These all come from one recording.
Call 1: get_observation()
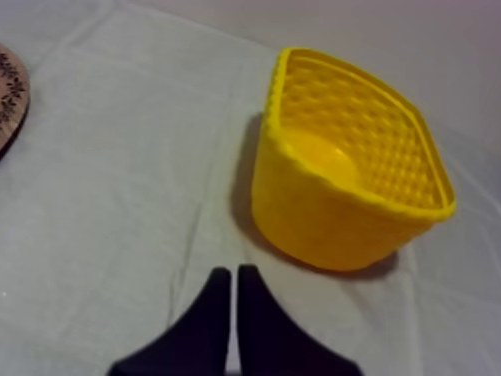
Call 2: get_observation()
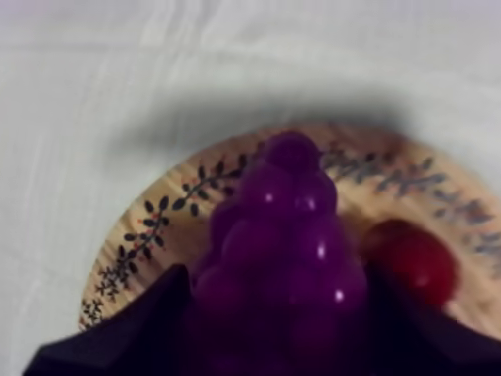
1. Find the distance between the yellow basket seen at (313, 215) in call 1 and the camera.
roughly 29 centimeters
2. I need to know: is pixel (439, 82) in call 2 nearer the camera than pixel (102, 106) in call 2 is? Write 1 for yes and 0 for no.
1
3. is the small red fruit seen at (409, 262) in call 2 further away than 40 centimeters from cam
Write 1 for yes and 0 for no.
0
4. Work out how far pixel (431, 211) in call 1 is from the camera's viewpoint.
roughly 28 centimeters
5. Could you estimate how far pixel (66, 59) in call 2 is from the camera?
roughly 26 centimeters
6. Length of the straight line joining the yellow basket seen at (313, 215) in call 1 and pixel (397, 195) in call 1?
roughly 15 centimeters
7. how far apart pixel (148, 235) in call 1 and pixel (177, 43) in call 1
roughly 34 centimeters
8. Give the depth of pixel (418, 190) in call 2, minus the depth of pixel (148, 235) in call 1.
-11 centimeters
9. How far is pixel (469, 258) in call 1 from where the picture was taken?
roughly 43 centimeters
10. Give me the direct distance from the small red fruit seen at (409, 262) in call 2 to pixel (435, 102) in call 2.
roughly 10 centimeters
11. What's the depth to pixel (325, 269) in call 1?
roughly 35 centimeters
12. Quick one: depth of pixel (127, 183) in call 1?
roughly 33 centimeters
